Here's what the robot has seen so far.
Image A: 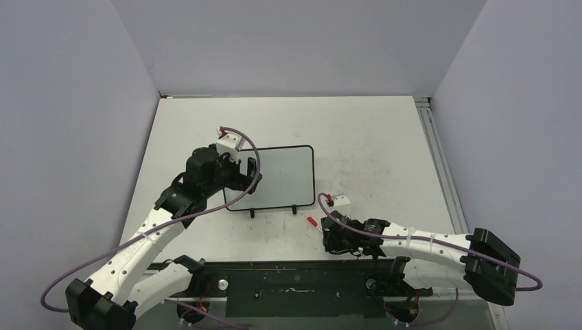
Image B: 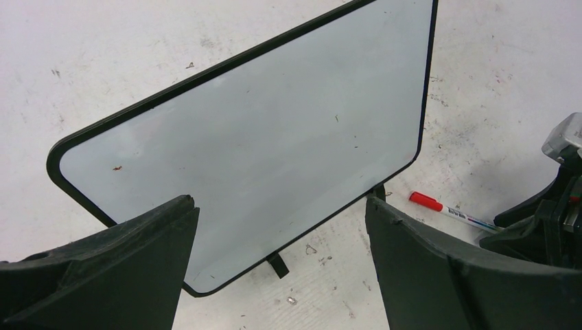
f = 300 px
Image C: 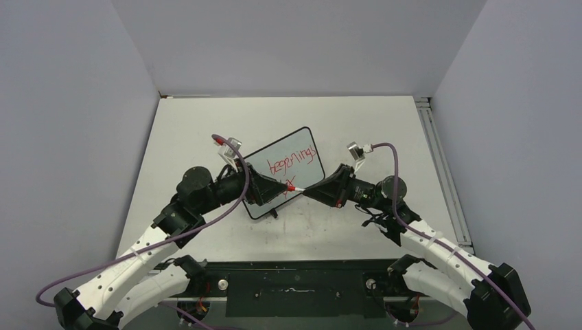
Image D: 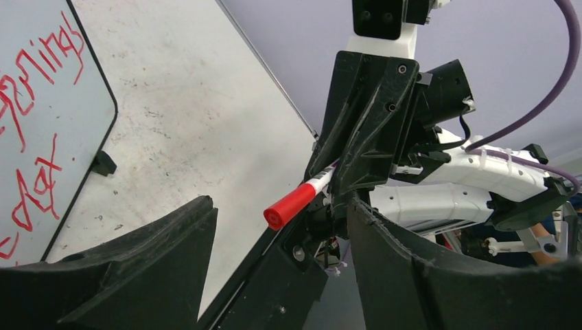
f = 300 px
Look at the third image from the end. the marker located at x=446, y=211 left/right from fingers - right by 21 centimetres
